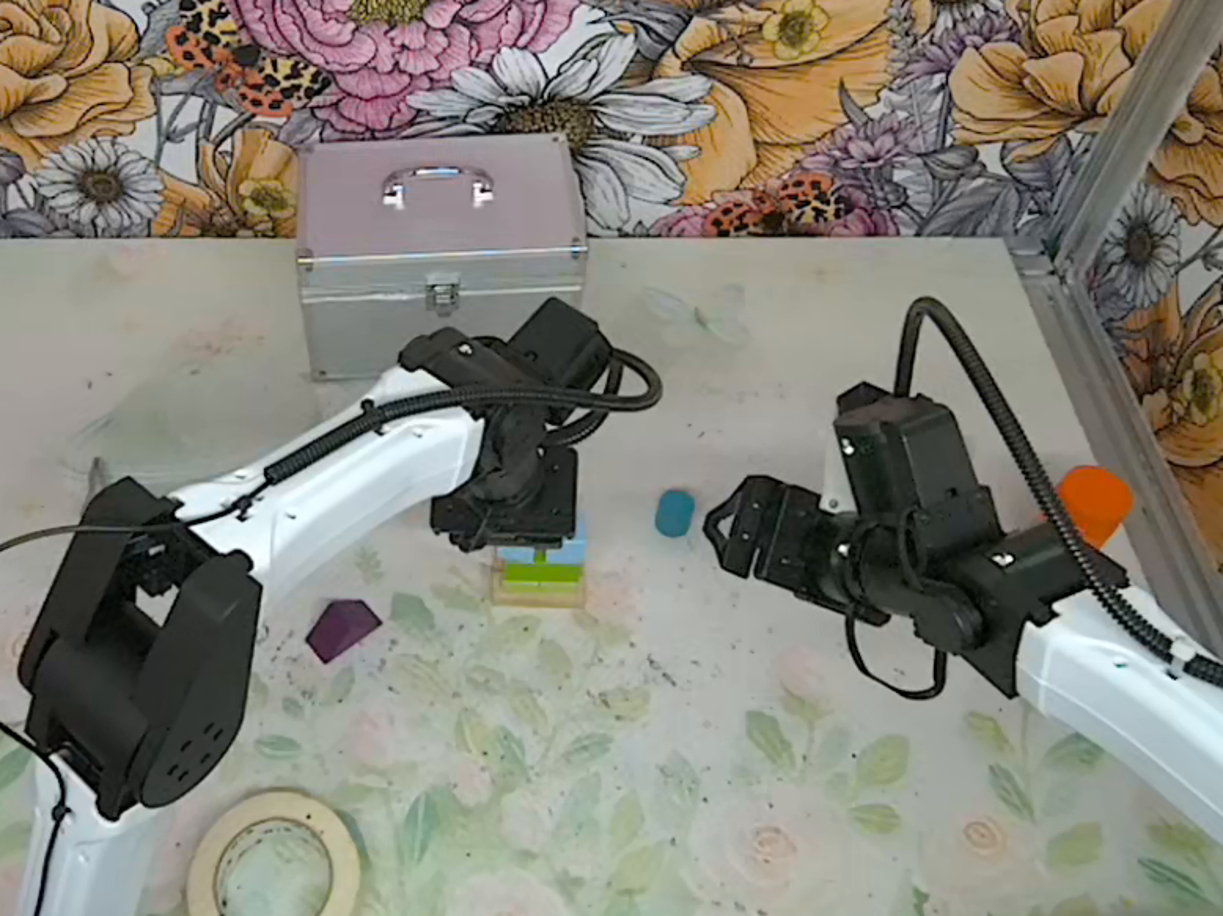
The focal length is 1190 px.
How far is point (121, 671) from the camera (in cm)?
53.5
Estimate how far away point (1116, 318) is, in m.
1.218
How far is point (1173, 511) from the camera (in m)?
1.098
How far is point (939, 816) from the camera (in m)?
0.875
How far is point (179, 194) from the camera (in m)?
1.213
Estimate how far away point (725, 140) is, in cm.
117.0
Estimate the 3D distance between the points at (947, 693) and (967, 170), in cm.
69.6
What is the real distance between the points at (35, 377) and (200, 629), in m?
0.677
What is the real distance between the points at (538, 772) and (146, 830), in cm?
37.6
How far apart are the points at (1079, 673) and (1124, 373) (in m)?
0.759
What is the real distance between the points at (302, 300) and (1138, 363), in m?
0.824
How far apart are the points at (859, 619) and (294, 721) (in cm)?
42.5
